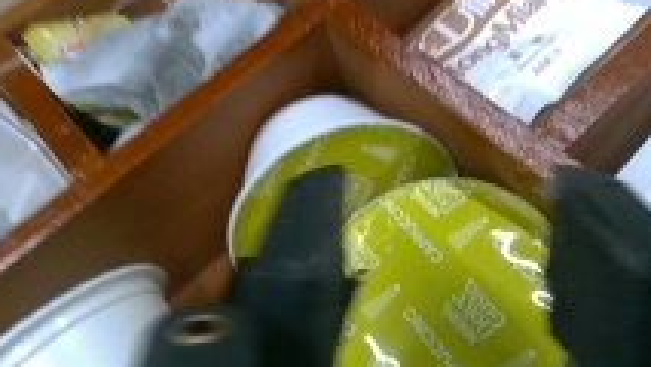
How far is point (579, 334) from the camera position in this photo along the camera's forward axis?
8.1 centimetres

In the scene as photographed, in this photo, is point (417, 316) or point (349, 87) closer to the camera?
point (417, 316)

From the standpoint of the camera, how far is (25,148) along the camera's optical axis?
160mm

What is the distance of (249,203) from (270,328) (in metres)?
0.067

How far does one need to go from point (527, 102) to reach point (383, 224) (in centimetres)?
4.2

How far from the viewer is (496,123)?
0.126 m

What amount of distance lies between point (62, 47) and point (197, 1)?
3.6cm

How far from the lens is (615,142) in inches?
5.16

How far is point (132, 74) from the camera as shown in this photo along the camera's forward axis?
0.510ft

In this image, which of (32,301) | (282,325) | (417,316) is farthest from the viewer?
(32,301)

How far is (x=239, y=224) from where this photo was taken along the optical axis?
0.457ft

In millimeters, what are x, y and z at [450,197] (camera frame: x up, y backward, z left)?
(-3, -136, -26)

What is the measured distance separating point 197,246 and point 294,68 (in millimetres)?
51

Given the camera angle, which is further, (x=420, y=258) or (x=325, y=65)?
(x=325, y=65)

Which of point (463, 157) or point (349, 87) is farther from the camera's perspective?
point (349, 87)

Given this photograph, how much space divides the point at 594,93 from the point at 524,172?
2.1 centimetres

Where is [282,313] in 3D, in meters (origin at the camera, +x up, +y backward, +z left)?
(-0.014, -0.072, 0.004)

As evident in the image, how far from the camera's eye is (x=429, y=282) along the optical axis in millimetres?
126

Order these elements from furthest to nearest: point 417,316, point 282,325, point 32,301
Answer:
point 32,301
point 417,316
point 282,325

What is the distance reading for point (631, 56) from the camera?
127 millimetres

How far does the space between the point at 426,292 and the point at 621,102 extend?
53 millimetres

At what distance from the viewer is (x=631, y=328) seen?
2.67 inches

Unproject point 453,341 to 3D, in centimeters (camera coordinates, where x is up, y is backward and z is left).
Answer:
(-2.8, -11.8, -2.3)
